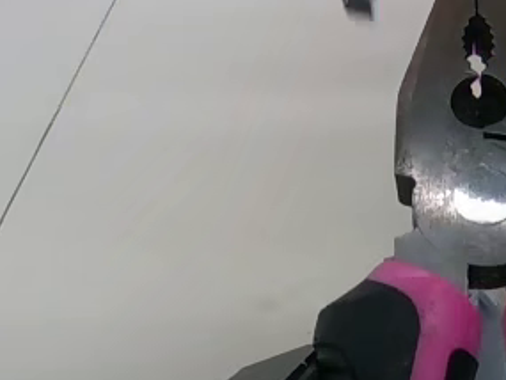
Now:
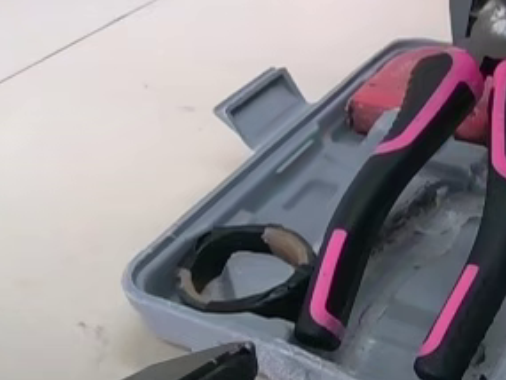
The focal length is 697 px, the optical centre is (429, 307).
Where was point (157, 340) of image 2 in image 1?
out of view
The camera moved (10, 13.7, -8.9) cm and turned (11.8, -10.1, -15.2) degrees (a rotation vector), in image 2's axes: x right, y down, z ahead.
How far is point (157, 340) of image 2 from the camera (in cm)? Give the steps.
In image 1: out of view, so can't triangulate
Depth by eye ~ 22.3 cm
